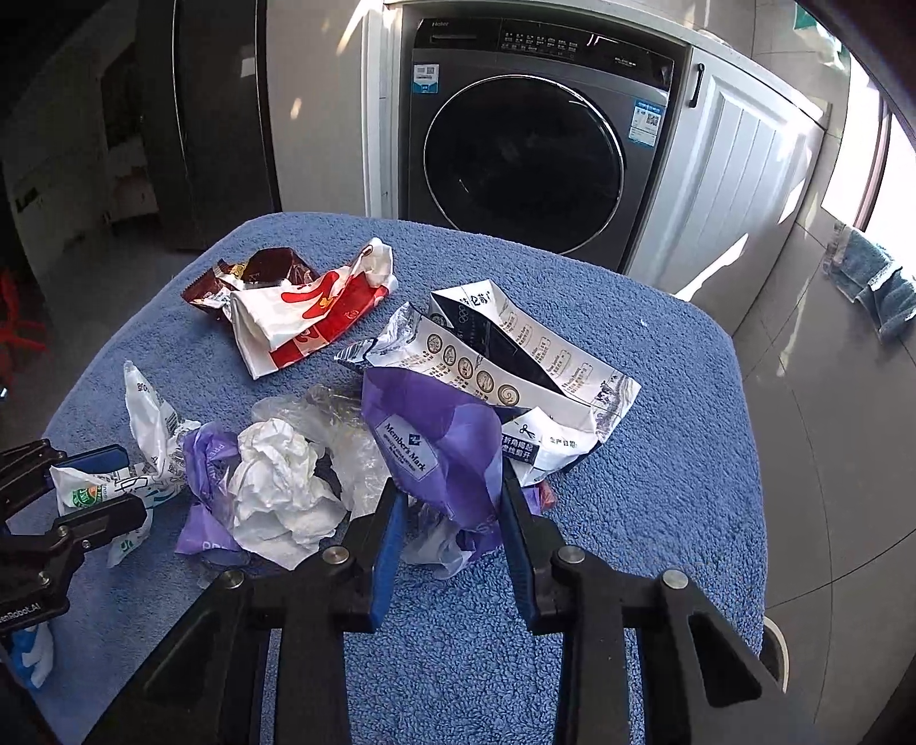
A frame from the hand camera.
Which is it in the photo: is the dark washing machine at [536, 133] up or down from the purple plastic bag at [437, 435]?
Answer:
up
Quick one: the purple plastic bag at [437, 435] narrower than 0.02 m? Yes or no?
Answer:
No
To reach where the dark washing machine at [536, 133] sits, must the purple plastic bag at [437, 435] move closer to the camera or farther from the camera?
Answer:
farther
